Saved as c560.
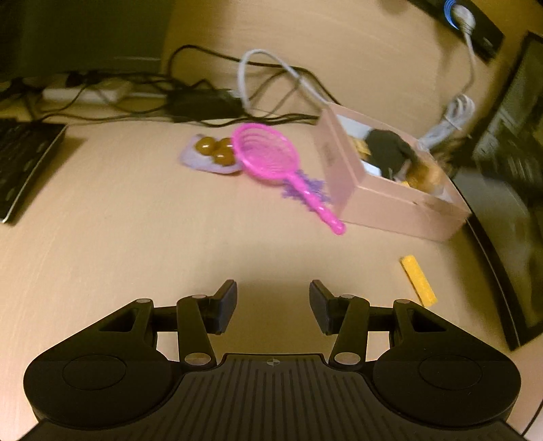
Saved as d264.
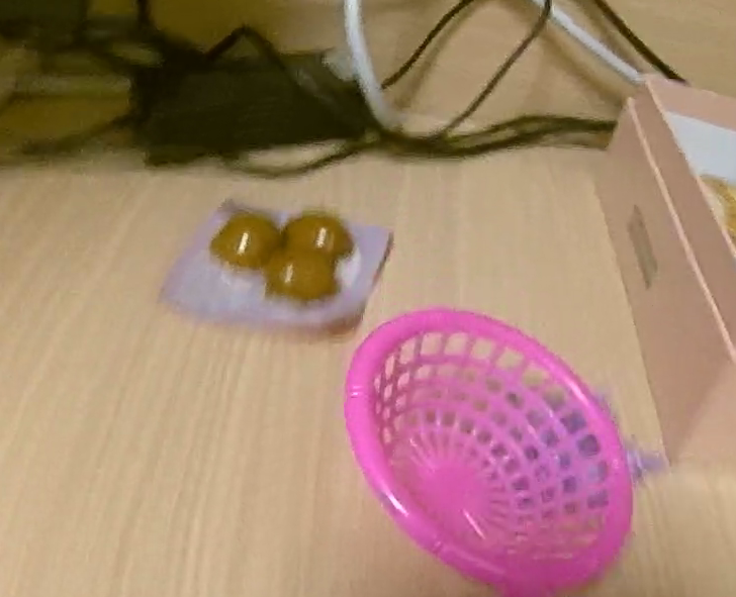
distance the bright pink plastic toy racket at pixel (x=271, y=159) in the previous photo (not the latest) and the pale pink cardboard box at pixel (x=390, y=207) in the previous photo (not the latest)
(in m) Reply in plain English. The estimated distance from the pale pink cardboard box at pixel (x=390, y=207) in the previous photo (not the latest) to the bright pink plastic toy racket at pixel (x=271, y=159) in the previous photo (not the latest) is 0.142 meters.
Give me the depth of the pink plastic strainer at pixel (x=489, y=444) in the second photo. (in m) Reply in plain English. The photo places the pink plastic strainer at pixel (x=489, y=444) in the second photo at a depth of 0.170 meters.
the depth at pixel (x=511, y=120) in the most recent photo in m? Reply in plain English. The depth at pixel (x=511, y=120) in the most recent photo is 0.407 meters.
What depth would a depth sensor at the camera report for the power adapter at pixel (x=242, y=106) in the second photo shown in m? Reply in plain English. By my estimate, the power adapter at pixel (x=242, y=106) in the second photo shown is 0.337 meters from the camera.
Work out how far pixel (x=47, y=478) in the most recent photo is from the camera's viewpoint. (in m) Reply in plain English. The distance from the camera to pixel (x=47, y=478) in the most recent photo comes out to 0.201 meters.
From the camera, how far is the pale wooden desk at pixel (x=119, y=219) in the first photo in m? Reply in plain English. The z-distance from the camera to the pale wooden desk at pixel (x=119, y=219) in the first photo is 0.193 meters.
